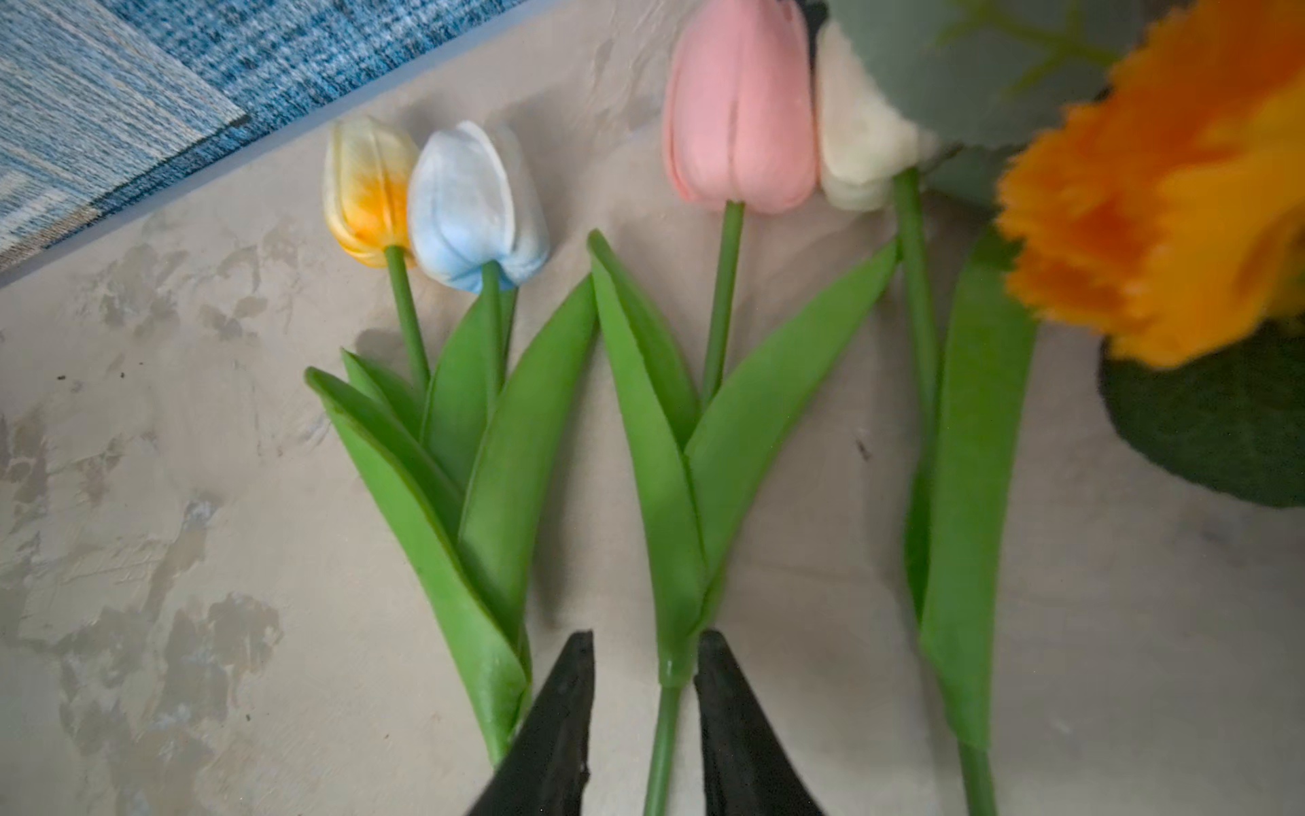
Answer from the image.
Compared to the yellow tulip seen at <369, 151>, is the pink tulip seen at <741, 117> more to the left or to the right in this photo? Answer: Right.
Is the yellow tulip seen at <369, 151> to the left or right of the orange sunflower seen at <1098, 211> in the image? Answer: Left.
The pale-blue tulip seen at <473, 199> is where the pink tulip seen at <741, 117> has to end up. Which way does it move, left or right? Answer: Left.
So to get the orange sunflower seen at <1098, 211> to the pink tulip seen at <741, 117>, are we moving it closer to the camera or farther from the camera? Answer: Farther.
